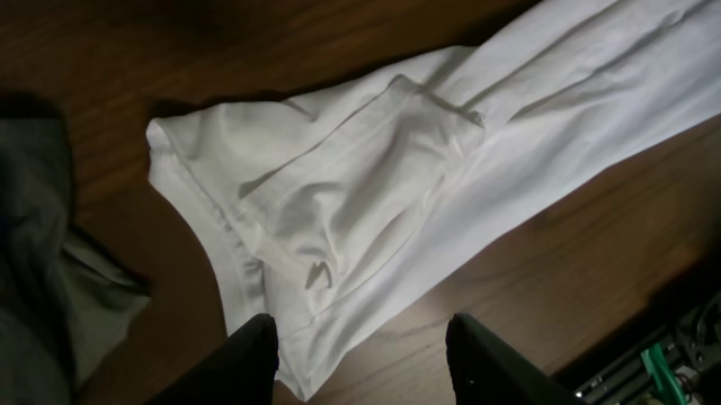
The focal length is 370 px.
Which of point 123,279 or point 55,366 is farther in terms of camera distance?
point 123,279

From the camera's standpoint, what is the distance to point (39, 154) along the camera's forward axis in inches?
9.52

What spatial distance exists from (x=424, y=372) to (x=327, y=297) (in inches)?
4.91

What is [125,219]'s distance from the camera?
0.938 ft

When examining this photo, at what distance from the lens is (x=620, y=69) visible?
13.44 inches

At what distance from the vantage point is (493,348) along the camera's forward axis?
0.237 feet

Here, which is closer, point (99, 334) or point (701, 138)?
point (99, 334)

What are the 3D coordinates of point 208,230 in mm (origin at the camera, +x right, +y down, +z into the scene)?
(-125, 22, 297)

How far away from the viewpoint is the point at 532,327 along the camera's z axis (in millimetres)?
366

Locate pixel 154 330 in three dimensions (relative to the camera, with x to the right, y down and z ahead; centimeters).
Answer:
(-17.3, 10.6, 30.2)

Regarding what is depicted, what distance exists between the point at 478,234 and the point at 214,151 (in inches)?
9.40

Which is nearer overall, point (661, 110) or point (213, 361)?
point (213, 361)

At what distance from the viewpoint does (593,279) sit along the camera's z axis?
371mm

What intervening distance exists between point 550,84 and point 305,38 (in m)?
0.221

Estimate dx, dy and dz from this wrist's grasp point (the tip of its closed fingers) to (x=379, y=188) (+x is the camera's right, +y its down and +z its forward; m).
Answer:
(0.014, -0.045, 0.204)

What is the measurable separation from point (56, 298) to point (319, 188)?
20.2 cm

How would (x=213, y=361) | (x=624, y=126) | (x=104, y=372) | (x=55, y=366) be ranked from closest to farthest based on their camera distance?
(x=213, y=361)
(x=55, y=366)
(x=104, y=372)
(x=624, y=126)

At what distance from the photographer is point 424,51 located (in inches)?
12.12

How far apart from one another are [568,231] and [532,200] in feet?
0.177

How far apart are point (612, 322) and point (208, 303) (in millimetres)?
402

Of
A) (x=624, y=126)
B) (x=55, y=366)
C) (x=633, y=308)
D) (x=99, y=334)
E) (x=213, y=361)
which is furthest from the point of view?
(x=633, y=308)

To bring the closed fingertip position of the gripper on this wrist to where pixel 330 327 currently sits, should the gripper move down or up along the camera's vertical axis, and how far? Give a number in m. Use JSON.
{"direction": "down", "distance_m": 0.079}

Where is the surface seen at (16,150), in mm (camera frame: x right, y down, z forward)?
(-223, -34, 233)

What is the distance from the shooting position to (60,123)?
261 mm

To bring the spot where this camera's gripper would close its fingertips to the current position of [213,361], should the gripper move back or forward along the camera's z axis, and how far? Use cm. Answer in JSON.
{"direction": "back", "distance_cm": 2.9}

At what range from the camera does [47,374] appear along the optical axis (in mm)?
234

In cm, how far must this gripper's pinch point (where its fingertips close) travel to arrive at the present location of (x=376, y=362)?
27.3
